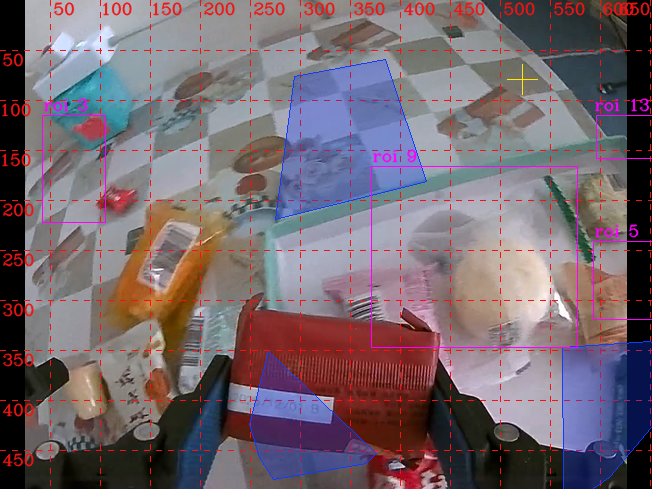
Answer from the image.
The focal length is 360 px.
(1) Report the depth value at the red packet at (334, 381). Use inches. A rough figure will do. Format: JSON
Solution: {"estimate_in": 4}
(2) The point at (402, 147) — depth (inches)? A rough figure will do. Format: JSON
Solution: {"estimate_in": 11}
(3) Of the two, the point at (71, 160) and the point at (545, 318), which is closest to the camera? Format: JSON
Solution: {"estimate": "point at (545, 318)"}
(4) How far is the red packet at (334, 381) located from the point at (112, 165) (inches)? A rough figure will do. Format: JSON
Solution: {"estimate_in": 15}
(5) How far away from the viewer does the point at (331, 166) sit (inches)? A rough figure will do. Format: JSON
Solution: {"estimate_in": 11}
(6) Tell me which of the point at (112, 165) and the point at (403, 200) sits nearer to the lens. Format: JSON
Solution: {"estimate": "point at (403, 200)"}
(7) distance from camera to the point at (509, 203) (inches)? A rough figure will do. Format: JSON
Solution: {"estimate_in": 9}
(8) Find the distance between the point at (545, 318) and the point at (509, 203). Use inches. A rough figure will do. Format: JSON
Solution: {"estimate_in": 4}
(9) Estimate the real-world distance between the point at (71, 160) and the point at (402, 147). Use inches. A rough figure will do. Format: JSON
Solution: {"estimate_in": 17}
